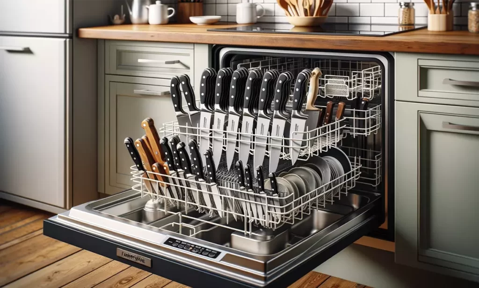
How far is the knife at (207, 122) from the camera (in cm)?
172.7
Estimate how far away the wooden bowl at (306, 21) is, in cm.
229.9
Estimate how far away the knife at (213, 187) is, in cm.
150.7
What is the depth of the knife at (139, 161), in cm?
162.3
